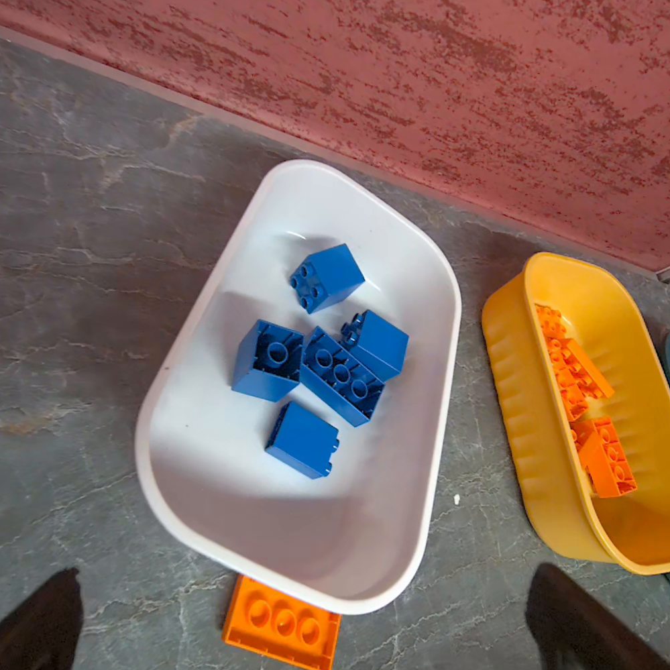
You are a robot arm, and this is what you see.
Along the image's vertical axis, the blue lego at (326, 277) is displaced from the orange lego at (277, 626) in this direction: up.
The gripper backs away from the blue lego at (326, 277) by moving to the left.
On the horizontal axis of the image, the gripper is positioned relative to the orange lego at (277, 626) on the right.
